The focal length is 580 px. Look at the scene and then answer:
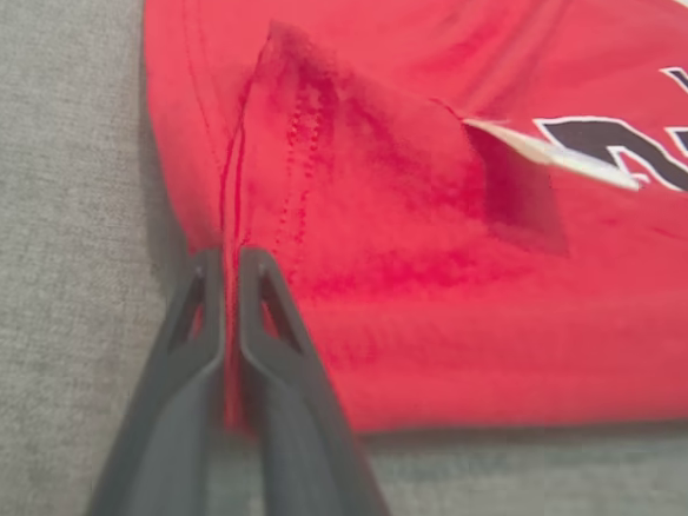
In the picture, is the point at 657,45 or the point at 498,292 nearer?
the point at 498,292

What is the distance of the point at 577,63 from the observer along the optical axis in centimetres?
22.1

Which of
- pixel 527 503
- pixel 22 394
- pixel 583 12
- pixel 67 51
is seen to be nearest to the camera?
pixel 22 394

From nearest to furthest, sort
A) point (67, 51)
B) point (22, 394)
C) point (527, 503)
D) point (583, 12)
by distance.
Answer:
1. point (22, 394)
2. point (527, 503)
3. point (67, 51)
4. point (583, 12)

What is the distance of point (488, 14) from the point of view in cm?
21.5

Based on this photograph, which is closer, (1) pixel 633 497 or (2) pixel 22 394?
(2) pixel 22 394

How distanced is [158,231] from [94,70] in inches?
2.37

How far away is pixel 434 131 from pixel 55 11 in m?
0.124

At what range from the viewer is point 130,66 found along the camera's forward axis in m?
0.160

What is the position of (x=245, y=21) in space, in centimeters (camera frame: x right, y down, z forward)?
(-3.2, -7.6, 17.7)

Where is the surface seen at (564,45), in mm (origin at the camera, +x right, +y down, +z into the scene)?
(82, -80, 226)

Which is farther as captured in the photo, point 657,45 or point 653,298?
point 657,45

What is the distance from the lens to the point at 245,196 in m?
0.124

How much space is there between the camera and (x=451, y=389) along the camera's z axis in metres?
0.122

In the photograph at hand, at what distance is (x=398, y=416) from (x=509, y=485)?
0.105 ft

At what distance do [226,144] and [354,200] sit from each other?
0.108ft

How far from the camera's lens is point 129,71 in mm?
158

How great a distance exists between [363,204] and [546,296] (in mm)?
45

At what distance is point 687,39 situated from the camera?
0.262 metres

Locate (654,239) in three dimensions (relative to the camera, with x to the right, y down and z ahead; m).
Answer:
(0.078, -0.005, 0.163)

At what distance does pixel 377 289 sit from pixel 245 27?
3.91 inches

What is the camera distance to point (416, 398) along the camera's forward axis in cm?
12.0

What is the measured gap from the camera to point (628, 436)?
5.92 inches
